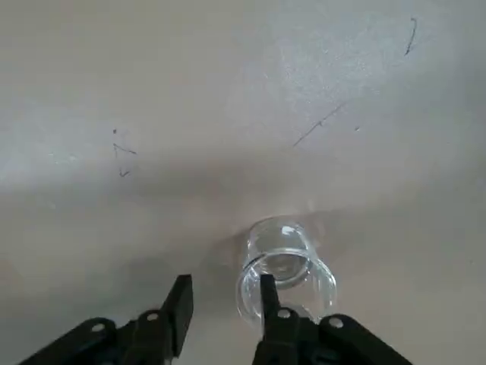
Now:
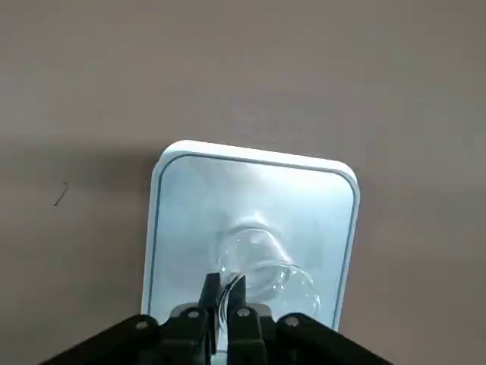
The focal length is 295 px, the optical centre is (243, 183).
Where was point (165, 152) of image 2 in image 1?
out of view
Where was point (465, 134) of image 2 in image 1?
out of view
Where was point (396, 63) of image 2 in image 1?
out of view
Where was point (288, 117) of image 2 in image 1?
out of view
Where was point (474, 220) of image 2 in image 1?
out of view
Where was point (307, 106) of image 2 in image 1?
out of view
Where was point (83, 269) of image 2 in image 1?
[461, 122]
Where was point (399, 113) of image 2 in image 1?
out of view
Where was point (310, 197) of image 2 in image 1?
out of view
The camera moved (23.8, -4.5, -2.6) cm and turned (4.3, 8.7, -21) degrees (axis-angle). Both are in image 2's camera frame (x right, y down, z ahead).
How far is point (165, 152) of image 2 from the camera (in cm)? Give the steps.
In image 1: out of view, so can't triangulate
Estimated depth ≈ 19.8 cm
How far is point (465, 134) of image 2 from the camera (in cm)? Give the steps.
In image 1: out of view, so can't triangulate
Estimated depth ≈ 23.9 cm
